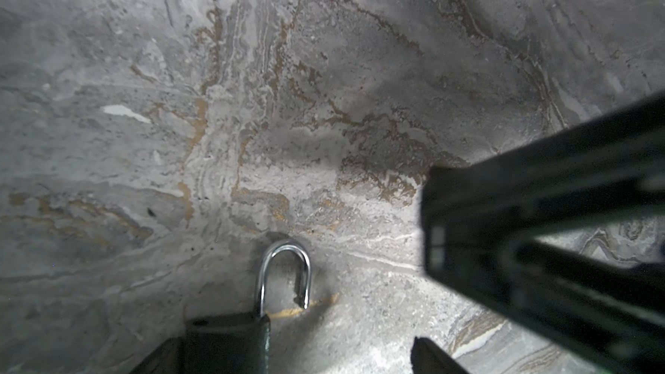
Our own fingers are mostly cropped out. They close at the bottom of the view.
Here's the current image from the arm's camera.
(1) lateral offset of the small black metal padlock from the gripper fingers?
Solution: Left 0.026 metres
(2) In the wrist image, what vertical offset does the small black metal padlock have from the end effector's pointing axis?
Solution: Up 0.006 metres
